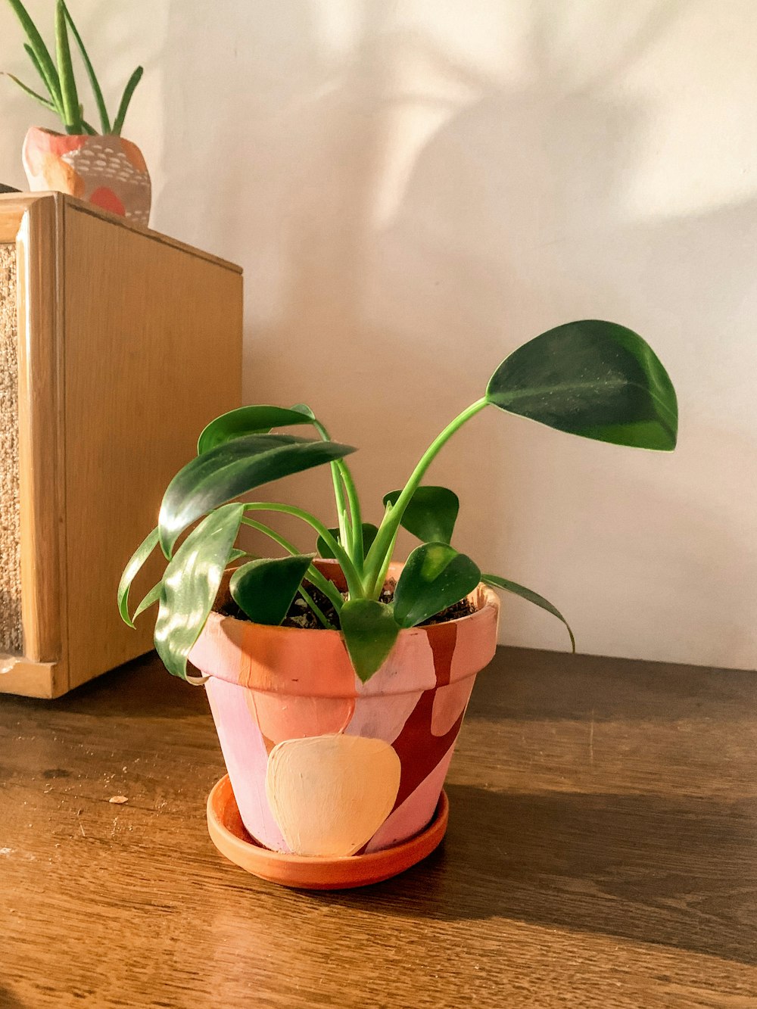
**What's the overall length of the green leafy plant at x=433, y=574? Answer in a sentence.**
The length of the green leafy plant at x=433, y=574 is about 0.260 m.

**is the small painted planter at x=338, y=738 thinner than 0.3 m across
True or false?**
True.

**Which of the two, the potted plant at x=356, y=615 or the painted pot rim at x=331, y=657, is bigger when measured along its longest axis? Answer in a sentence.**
Comparing the real dimensions of the potted plant at x=356, y=615 and the painted pot rim at x=331, y=657, the bigger is the potted plant.

